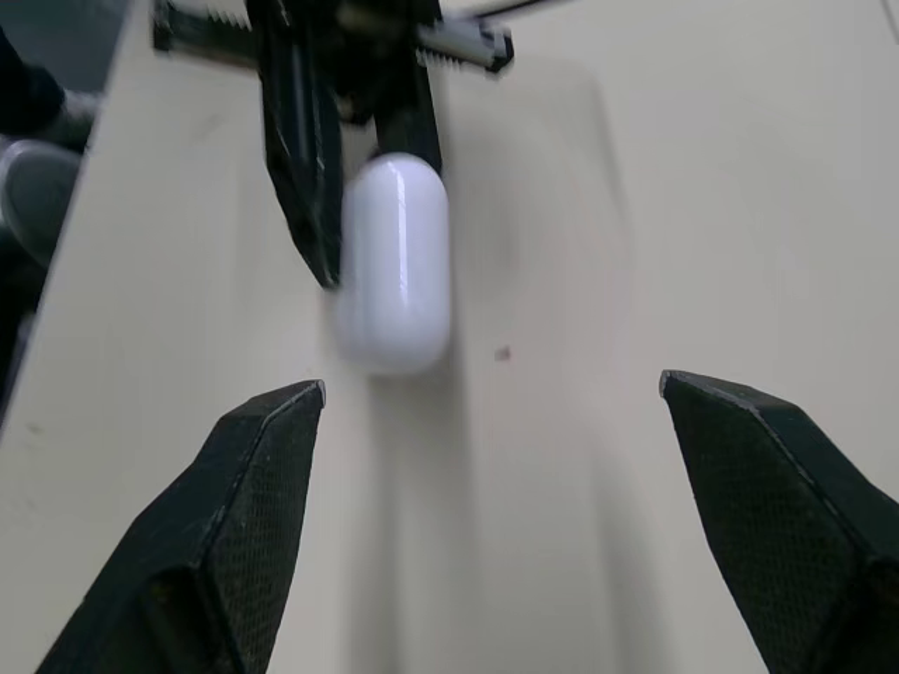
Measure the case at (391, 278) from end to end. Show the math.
Physical size ~ 5.8 cm
Edge pixels: (391, 155), (391, 374)
Size in pixels = 374 - 155 = 219 px
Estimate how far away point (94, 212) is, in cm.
22.0
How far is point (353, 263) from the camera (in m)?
0.137
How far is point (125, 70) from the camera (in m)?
0.246
